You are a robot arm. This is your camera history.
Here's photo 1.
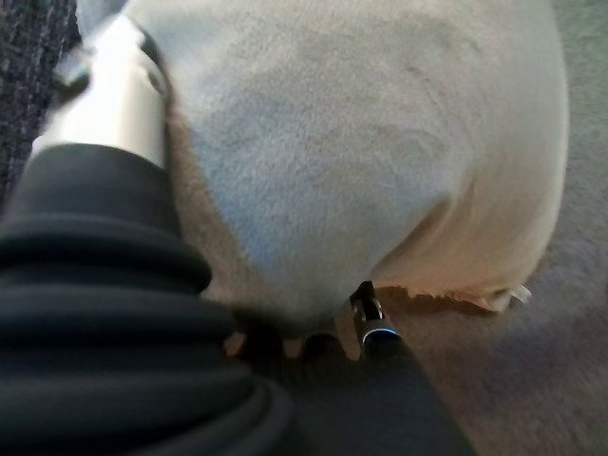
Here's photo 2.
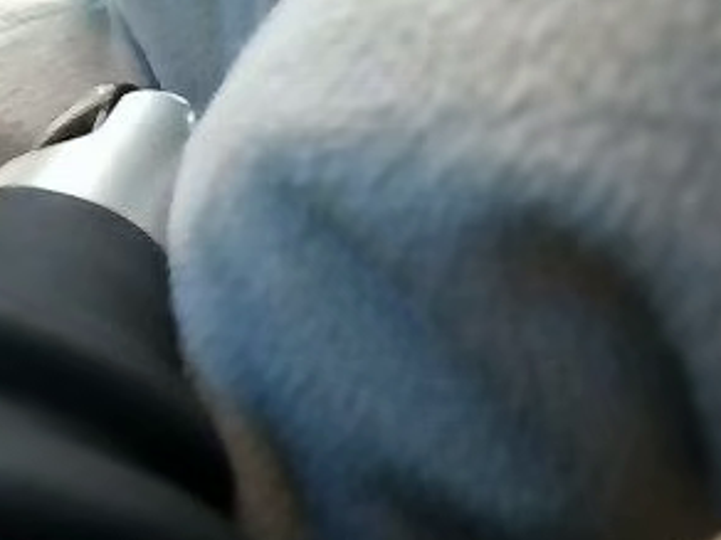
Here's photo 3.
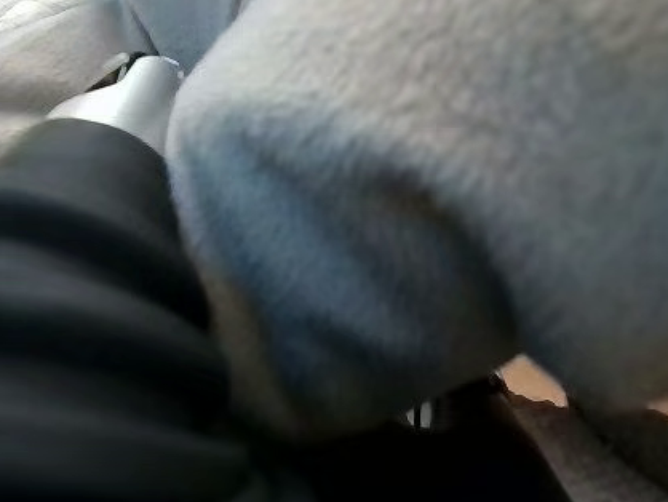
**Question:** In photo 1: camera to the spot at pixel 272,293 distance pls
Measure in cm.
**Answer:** 9.0 centimetres

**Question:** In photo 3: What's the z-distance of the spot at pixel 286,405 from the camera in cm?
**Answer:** 6.9 centimetres

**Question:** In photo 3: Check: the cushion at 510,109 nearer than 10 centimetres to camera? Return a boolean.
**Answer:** true

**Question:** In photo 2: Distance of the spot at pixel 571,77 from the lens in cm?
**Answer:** 5.3 centimetres

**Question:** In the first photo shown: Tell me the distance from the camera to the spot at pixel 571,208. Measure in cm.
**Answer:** 24.8 centimetres

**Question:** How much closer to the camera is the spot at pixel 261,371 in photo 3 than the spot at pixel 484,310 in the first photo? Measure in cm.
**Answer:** 19.7 centimetres

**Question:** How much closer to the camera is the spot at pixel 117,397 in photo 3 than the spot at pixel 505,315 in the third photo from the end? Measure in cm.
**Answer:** 20.7 centimetres

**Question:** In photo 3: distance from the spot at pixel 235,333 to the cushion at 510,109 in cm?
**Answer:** 4.2 centimetres

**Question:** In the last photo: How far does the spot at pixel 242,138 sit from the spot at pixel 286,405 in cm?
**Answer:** 3.6 centimetres

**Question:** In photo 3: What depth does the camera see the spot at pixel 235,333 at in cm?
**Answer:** 6.6 centimetres

